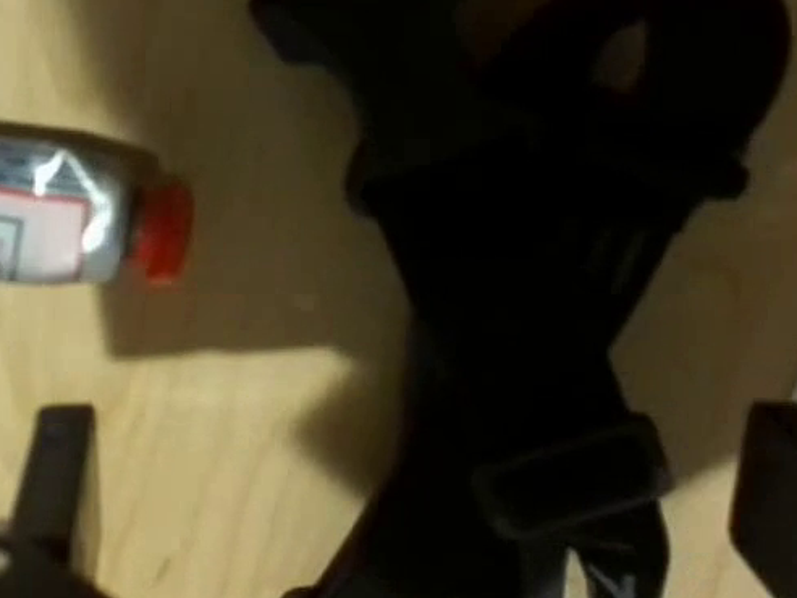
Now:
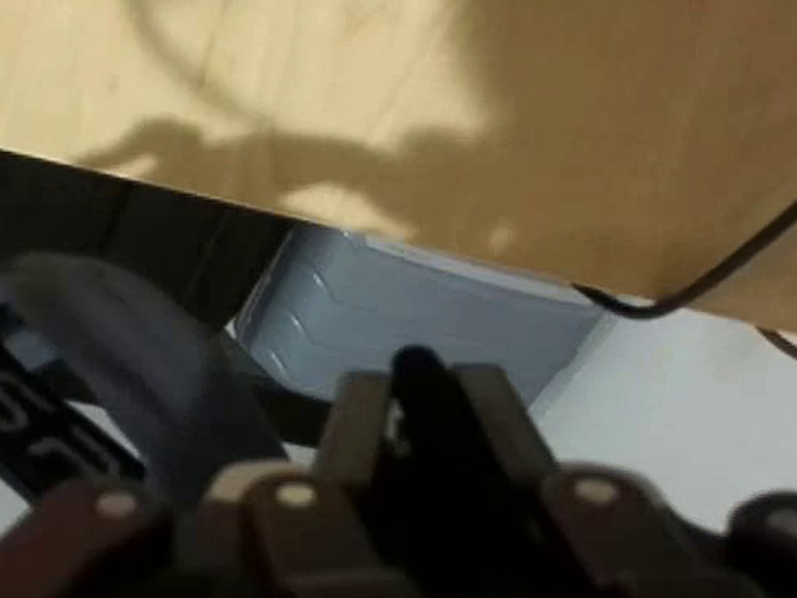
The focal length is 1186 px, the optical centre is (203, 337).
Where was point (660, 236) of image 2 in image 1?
out of view
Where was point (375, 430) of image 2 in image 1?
on the gripper
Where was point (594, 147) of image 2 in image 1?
out of view
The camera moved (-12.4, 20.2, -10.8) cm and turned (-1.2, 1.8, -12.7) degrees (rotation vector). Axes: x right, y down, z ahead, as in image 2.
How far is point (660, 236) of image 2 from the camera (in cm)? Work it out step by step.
In image 1: out of view, so can't triangulate
Depth ≈ 48.1 cm
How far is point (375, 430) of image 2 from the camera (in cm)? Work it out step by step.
In image 1: it moves with the camera, so can't triangulate
Depth ≈ 14.6 cm
